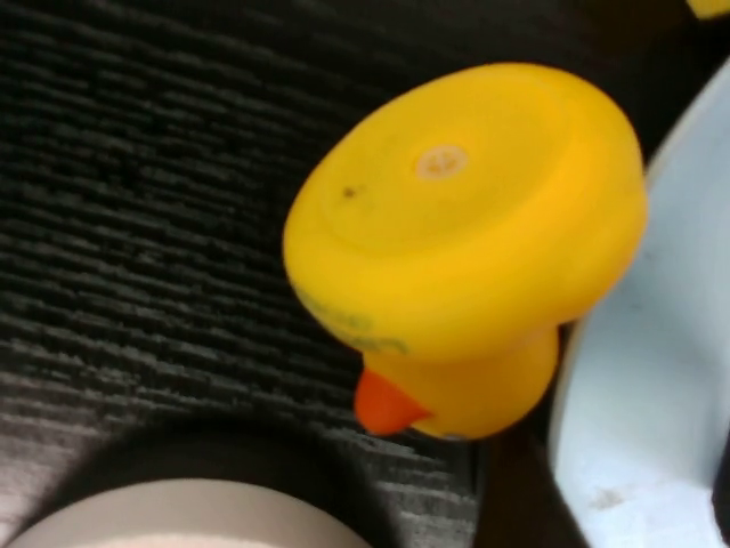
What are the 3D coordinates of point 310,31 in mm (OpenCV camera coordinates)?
(-9, -45, 124)

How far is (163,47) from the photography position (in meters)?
0.122

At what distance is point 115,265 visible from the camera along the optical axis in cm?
12.5

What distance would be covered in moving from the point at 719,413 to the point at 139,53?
0.393 feet

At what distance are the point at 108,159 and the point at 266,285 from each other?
0.035 meters

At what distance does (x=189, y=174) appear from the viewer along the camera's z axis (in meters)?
0.124

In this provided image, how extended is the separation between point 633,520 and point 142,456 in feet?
0.291

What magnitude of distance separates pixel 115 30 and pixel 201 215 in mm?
35

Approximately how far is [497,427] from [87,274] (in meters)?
0.076

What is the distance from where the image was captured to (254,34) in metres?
0.123

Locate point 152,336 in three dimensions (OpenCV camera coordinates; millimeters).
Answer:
(-38, 10, 127)

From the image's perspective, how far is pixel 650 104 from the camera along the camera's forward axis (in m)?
0.130

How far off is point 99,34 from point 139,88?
0.036 ft

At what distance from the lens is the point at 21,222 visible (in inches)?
4.82

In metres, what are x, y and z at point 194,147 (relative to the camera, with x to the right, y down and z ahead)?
(-0.030, -0.024, 0.124)

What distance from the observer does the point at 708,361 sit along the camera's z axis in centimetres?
12.1

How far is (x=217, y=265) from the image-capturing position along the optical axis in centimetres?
12.6

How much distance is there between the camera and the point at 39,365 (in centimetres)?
12.6
